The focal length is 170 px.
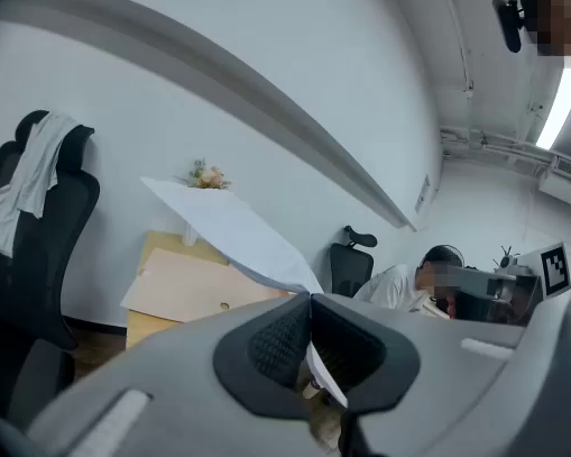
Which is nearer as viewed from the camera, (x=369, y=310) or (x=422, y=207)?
(x=369, y=310)

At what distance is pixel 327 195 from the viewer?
3.959 feet

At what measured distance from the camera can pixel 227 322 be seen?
0.252 feet

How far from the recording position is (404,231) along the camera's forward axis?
2.569 metres

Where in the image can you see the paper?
(232, 225)

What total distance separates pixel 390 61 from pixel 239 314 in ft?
5.740

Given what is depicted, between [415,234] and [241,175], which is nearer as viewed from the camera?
[241,175]

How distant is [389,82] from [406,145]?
709mm

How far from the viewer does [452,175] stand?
8.004 feet

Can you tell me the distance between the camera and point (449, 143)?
2.066m

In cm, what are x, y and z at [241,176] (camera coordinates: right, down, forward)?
(-22.4, -25.6, 82.6)

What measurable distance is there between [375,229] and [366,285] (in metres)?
1.007

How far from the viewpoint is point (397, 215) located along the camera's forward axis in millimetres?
2128

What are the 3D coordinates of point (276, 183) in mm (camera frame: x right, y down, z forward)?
(-54, -255, 944)

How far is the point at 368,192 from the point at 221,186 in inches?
53.76

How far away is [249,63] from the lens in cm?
47.4

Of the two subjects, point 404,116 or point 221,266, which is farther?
point 404,116

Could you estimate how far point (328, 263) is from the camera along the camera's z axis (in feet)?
5.068
